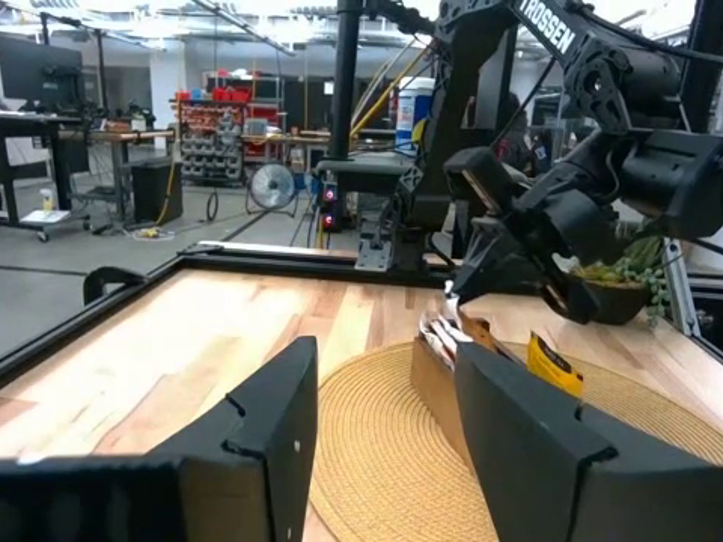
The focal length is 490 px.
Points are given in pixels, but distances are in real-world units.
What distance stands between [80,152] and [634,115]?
14.749 feet

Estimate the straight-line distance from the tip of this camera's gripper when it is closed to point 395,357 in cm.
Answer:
43.6

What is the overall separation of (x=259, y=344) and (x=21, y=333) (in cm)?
215.1

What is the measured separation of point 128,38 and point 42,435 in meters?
5.213

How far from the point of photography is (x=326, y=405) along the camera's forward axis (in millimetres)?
445

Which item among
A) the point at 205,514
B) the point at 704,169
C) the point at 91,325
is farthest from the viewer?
the point at 91,325

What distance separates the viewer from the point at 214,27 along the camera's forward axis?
461.3 centimetres

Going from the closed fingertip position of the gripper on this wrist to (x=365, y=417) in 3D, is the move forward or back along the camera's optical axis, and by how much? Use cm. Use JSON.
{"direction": "forward", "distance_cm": 32.1}

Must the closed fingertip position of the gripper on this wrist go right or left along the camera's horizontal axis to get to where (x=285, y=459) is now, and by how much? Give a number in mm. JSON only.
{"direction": "left", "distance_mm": 18}

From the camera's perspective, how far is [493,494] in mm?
87

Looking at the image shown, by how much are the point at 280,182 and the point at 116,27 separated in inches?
89.46

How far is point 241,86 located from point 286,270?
173.28 inches

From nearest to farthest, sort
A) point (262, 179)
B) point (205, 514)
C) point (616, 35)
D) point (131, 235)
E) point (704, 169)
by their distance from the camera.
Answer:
point (205, 514) < point (704, 169) < point (616, 35) < point (131, 235) < point (262, 179)

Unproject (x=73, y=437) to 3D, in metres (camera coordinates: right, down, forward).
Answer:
(-0.234, 0.135, 0.385)

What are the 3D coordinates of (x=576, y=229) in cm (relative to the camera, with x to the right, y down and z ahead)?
(16.7, -3.2, 38.5)

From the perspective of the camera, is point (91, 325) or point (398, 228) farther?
point (398, 228)

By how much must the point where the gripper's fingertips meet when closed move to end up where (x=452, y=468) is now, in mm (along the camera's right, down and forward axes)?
(63, 134, 269)

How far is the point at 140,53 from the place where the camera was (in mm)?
4650

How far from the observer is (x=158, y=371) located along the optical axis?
0.481 m

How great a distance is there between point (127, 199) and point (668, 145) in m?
4.029

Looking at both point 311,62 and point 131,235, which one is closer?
point 131,235

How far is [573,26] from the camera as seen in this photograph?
1.406 feet

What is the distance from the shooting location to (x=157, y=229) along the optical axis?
145.13 inches

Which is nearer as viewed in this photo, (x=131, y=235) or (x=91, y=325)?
(x=91, y=325)

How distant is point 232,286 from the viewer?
2.323ft

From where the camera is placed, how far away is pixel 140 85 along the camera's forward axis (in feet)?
15.564

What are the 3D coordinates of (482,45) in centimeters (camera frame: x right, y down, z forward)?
(14.7, -27.4, 59.6)
